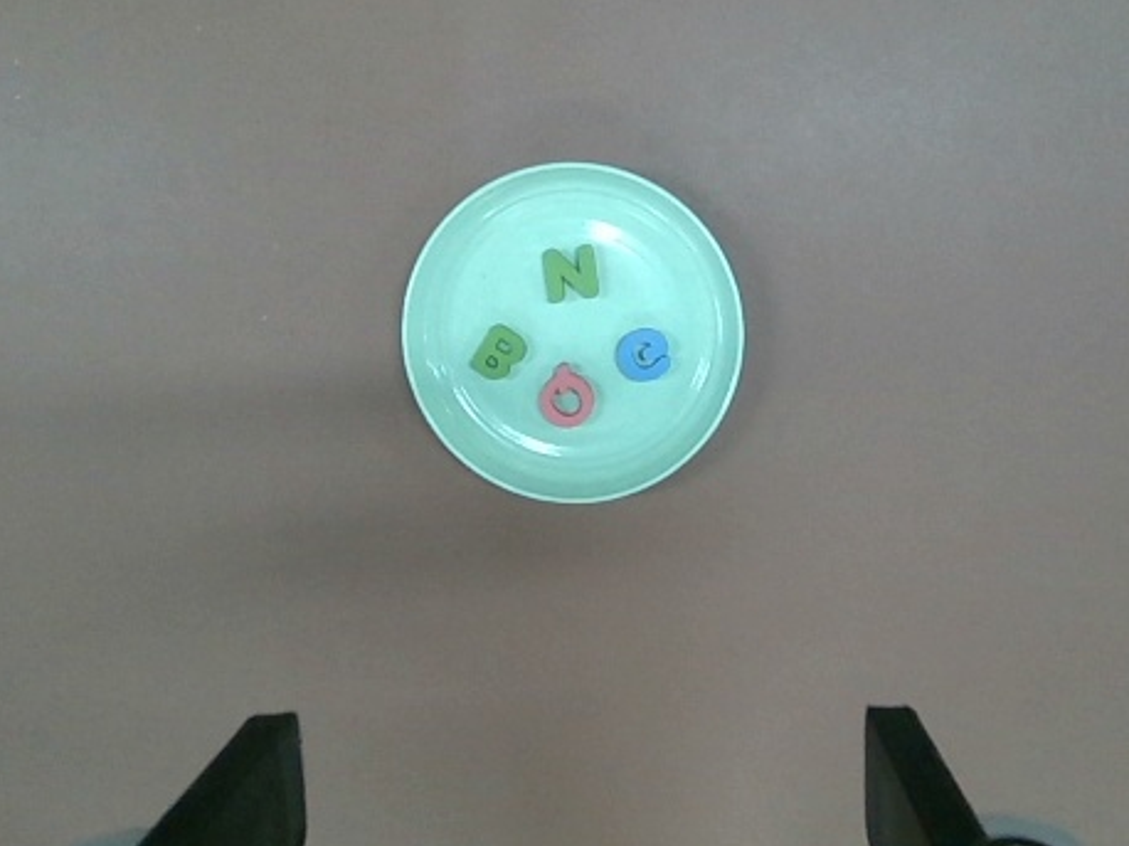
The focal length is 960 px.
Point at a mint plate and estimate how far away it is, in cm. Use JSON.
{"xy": [447, 403], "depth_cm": 56.7}
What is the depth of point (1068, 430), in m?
0.58
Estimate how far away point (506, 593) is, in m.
0.60
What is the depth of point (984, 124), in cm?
55.2
